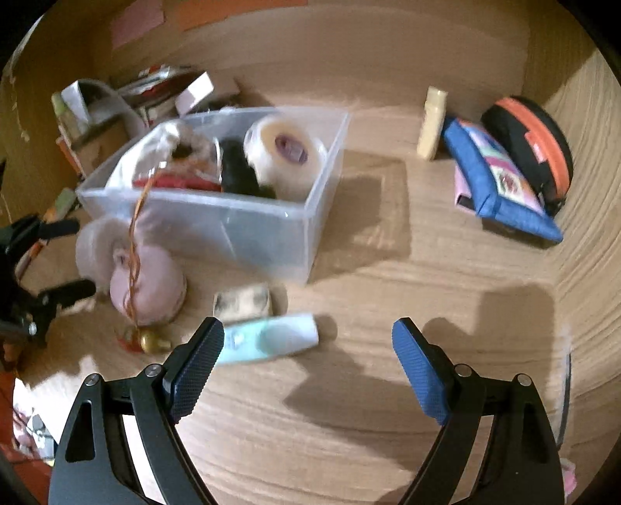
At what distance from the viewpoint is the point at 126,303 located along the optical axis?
124 millimetres

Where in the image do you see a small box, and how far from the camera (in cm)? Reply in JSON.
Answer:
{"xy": [242, 301], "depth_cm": 15.1}

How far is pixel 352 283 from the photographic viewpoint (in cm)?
17.0

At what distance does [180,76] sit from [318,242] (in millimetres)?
326

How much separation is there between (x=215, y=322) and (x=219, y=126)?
0.804 ft

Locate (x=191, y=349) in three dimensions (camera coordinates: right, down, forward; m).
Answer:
(-0.044, 0.035, 0.079)

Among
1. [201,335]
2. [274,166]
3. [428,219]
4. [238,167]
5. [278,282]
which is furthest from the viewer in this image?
[428,219]

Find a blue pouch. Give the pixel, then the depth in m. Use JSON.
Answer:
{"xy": [501, 182], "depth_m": 0.153}

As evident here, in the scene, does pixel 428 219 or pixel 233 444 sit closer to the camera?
pixel 233 444

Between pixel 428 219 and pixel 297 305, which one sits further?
pixel 428 219

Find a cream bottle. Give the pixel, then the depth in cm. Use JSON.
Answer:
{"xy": [431, 122], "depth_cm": 23.4}

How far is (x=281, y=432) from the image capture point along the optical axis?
109 millimetres

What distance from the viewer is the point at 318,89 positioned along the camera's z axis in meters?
0.280

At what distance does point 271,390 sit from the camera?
0.410 ft

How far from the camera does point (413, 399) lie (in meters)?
0.115

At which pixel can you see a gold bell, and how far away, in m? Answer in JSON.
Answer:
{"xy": [149, 342], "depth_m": 0.130}

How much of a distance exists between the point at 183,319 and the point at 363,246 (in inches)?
5.94

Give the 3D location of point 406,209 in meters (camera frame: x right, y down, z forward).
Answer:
(0.097, -0.047, 0.217)

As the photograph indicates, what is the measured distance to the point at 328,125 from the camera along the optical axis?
215mm

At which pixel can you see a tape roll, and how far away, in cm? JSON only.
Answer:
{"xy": [287, 152], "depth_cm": 15.9}

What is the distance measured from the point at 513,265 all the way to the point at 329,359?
7.71 inches

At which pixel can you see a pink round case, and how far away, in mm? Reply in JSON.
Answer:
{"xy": [148, 287], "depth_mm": 130}

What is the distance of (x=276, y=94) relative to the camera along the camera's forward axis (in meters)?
0.297
